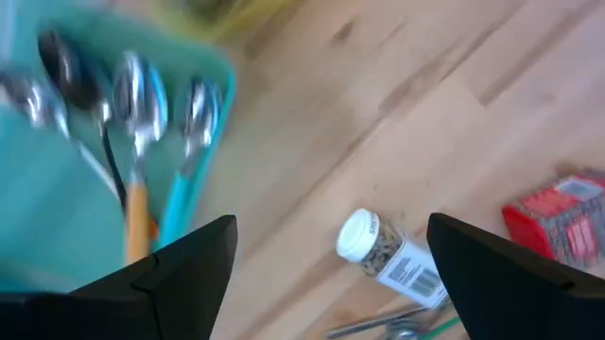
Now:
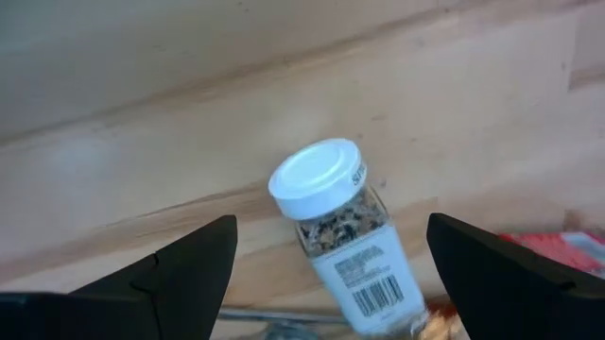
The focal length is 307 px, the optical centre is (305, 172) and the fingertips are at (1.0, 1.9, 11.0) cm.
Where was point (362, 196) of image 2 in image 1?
[383, 235]
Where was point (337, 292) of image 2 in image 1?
[401, 290]
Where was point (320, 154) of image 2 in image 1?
[354, 223]
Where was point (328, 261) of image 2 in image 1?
[383, 275]
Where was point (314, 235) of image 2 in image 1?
[370, 265]
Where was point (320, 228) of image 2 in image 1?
[370, 260]
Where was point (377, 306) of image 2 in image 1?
[430, 288]
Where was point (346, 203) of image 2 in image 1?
[375, 243]
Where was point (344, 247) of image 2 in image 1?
[388, 265]
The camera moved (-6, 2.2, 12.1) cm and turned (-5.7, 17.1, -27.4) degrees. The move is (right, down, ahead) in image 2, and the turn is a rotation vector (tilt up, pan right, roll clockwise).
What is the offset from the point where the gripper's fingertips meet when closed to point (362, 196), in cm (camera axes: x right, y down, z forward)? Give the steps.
Match in image 1: (383, 235)
Lens distortion: small
Corrected for the turn = (383, 235) rotated by (5.7, -17.1, 27.4) degrees = (263, 210)
Disparity in x = 263 - 362 = -99 px
Pixels from centre = 263 - 305 = -42 px
Depth = (focal length × move right - pixels from centre × move ahead) / disparity = (307 × (-6) - (-42) × 12.1) / (-99) = (-1842 - (-508.2)) / (-99) = -1333.8 / (-99) = 13.5 cm
Right of the camera = (x - centre x) × depth / focal length = (362 - 305) × 13.5 / 307 = 2.5 cm
Down from the camera = (y - centre y) × depth / focal length = (196 - 172) × 13.5 / 307 = 1.1 cm
Offset = (right, down, depth) - fingertips = (2.5, 1.1, 13.5) - (1.0, 1.9, 11.0) = (1.5, -0.8, 2.5) cm
Is that point where the fingertips would close? no
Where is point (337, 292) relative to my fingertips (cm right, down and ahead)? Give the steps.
Match in image 1: (401, 290)
Lens distortion: small
Corrected for the turn = (401, 290) rotated by (5.7, -17.1, 27.4) degrees = (254, 263)
Disparity in x = 254 - 337 = -83 px
Pixels from centre = 254 - 305 = -51 px
Depth = (focal length × move right - pixels from centre × move ahead) / disparity = (307 × (-6) - (-51) × 12.1) / (-83) = (-1842 - (-617.1)) / (-83) = -1224.9 / (-83) = 14.8 cm
Right of the camera = (x - centre x) × depth / focal length = (337 - 305) × 14.8 / 307 = 1.5 cm
Down from the camera = (y - centre y) × depth / focal length = (292 - 172) × 14.8 / 307 = 5.8 cm
Offset = (right, down, depth) - fingertips = (1.5, 5.8, 14.8) - (1.0, 1.9, 11.0) = (0.5, 3.9, 3.8) cm
Is that point where the fingertips would close? no
